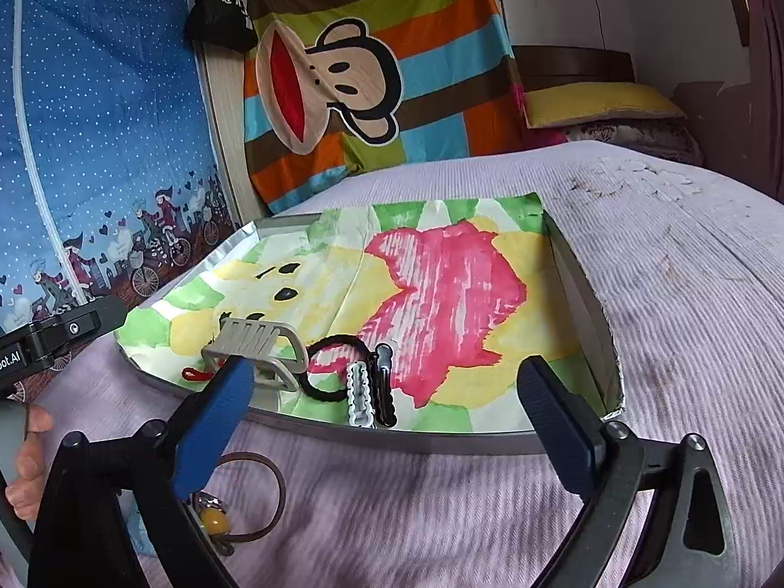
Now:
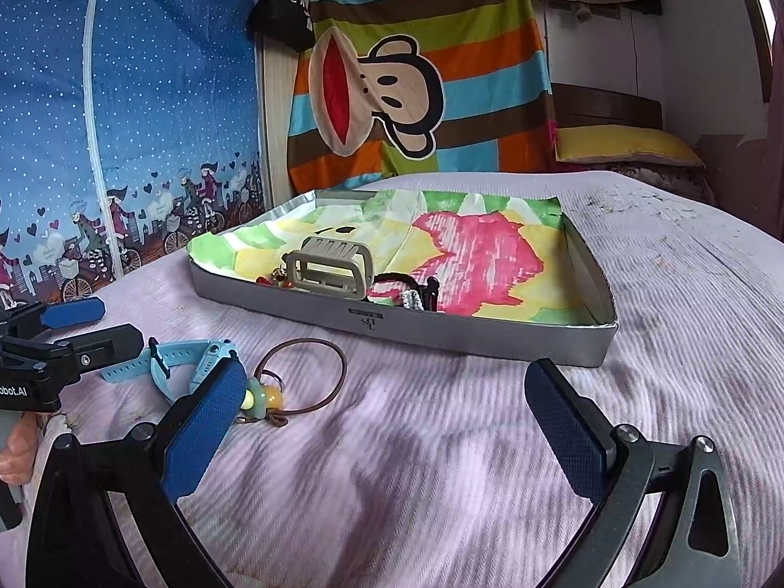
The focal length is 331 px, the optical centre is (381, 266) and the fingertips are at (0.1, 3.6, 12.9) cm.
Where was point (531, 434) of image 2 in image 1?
[502, 572]
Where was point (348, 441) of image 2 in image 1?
[295, 578]
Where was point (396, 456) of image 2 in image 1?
out of view
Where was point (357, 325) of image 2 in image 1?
[293, 430]
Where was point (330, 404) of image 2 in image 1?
[275, 527]
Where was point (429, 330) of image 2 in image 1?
[376, 439]
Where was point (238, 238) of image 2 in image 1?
[170, 304]
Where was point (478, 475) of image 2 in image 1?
out of view
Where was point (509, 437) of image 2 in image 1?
[474, 579]
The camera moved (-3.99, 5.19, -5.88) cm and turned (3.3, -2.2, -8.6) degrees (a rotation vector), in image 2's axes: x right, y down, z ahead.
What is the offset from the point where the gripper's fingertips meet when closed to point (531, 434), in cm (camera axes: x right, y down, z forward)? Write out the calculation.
Same point in image 1: (502, 572)
Lens distortion: too large to triangulate
Depth by eye ≈ 13.4 cm
Right of the camera ≈ 7.3 cm
Down from the camera ≈ 8.2 cm
Offset = (right, down, depth) - fingertips = (7.3, 8.2, 13.4) - (0.1, 3.6, 12.9) = (7.2, 4.6, 0.5) cm
Would closing now pinch that exact spot? no
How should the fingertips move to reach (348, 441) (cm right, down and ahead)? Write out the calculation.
Same point in image 1: (295, 578)
Lens distortion: too large to triangulate
Depth by eye ≈ 14.8 cm
Right of the camera ≈ -1.6 cm
Down from the camera ≈ 8.7 cm
Offset = (right, down, depth) - fingertips = (-1.6, 8.7, 14.8) - (0.1, 3.6, 12.9) = (-1.7, 5.1, 1.9) cm
Would closing now pinch that exact spot? no
